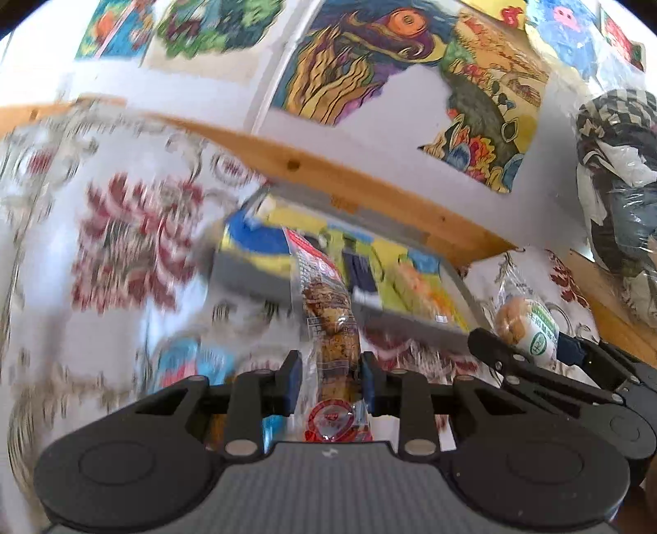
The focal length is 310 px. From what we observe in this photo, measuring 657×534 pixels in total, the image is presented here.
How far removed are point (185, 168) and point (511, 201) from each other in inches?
25.07

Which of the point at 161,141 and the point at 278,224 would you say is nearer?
the point at 161,141

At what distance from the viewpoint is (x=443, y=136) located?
1.711 ft

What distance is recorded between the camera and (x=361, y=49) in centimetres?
44.2

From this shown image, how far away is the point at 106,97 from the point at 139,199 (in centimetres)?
44.4

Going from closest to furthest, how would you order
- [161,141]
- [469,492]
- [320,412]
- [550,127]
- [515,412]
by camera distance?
[469,492]
[515,412]
[320,412]
[161,141]
[550,127]

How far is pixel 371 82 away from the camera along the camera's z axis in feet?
1.55

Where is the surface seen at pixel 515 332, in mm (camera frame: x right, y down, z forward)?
(111, 29, 157)

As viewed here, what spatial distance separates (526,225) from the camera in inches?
23.74

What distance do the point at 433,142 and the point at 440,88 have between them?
0.384 ft

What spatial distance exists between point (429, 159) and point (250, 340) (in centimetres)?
47.8

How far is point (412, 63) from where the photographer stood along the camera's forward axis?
1.495ft

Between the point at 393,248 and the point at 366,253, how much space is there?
0.07 m

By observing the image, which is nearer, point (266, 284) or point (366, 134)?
point (266, 284)

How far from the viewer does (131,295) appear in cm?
22.7

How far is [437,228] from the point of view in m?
0.53

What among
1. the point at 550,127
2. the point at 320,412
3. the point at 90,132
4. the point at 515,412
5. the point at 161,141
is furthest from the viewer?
the point at 550,127

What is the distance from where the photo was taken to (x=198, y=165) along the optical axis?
340 mm

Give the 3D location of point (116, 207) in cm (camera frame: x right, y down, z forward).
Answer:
(-22.1, -8.0, 24.8)

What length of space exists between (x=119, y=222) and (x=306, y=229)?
0.947 ft

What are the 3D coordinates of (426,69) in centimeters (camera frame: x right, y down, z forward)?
(18.2, -41.7, 46.0)

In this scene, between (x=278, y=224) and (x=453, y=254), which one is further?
(x=453, y=254)

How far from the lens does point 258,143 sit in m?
0.45
